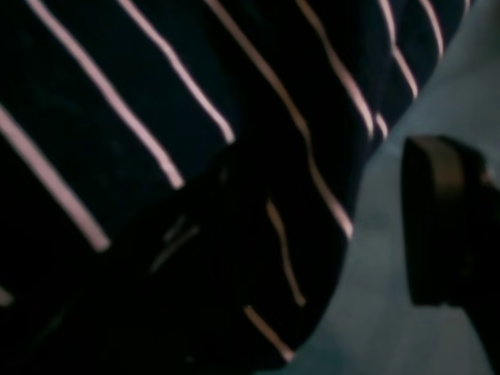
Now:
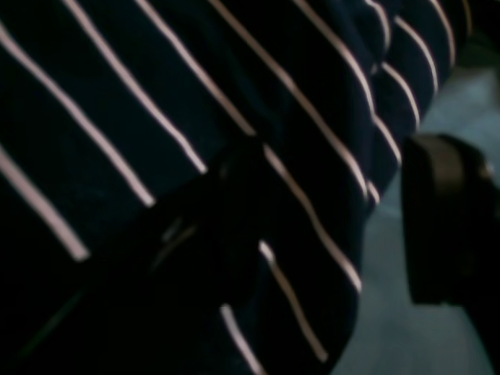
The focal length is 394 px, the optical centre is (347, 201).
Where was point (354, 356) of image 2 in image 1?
[352, 305]
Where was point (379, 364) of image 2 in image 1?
[377, 314]
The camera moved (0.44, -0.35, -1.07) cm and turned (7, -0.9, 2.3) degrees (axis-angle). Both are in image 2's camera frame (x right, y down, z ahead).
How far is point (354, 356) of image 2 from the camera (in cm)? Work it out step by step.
In image 1: (352, 305)
Lens distortion: small
With the camera's turn undone = (352, 305) rotated by (-7, 0.9, -2.3) degrees = (364, 358)
Disparity in x = 364 - 354 = 10 px
Pixels from centre = 364 - 347 = 17 px
Depth = (focal length * move right - pixels from centre * move ahead) / disparity = (394 * 0.44 - 17 * (-1.07)) / 10 = (173.36 - (-18.19)) / 10 = 191.55 / 10 = 19.2 cm
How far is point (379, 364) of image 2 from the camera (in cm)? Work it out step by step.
In image 1: (377, 314)
Lens distortion: small
With the camera's turn undone = (377, 314) rotated by (-7, 0.9, -2.3) degrees = (390, 367)
Disparity in x = 390 - 379 = 11 px
Pixels from centre = 390 - 347 = 43 px
Depth = (focal length * move right - pixels from centre * move ahead) / disparity = (394 * 0.44 - 43 * (-1.07)) / 11 = (173.36 - (-46.01)) / 11 = 219.37 / 11 = 19.9 cm
